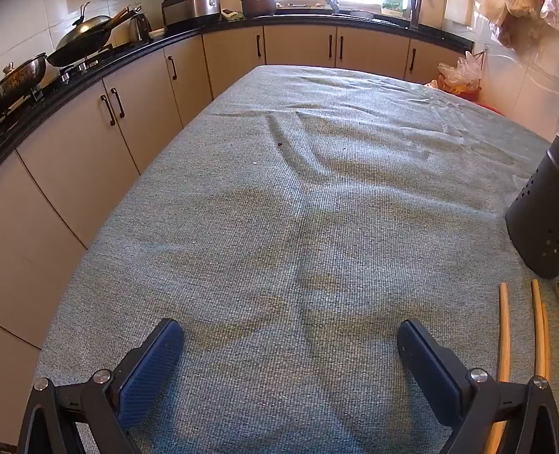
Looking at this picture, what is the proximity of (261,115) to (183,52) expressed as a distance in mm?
1163

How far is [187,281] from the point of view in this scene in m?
0.127

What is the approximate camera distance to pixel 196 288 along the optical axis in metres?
0.124

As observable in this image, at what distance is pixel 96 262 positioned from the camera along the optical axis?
5.33 inches

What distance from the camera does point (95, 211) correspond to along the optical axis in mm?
726

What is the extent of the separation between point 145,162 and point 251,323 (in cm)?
106.8

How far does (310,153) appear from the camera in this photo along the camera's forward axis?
196mm

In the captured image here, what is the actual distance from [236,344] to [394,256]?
0.095 meters

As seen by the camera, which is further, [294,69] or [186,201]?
[294,69]

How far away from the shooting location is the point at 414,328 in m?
0.089

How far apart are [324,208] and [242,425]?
128mm

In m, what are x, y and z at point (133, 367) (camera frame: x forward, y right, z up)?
(0.068, -0.051, -0.047)

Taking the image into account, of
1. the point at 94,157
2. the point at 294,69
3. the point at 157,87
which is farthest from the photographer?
the point at 157,87

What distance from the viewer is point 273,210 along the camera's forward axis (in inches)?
6.19

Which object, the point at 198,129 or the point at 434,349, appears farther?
the point at 198,129

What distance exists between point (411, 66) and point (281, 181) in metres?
1.314

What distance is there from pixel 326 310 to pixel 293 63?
1.379m

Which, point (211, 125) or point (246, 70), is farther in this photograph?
point (246, 70)

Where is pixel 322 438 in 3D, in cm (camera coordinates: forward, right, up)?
(7.6, 1.6, -8.5)

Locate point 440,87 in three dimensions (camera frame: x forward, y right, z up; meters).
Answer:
(0.872, 0.724, 0.664)

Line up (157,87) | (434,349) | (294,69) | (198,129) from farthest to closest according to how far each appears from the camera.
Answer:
(157,87)
(294,69)
(198,129)
(434,349)

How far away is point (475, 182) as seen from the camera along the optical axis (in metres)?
0.177

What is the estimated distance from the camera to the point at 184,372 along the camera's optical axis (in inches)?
3.77
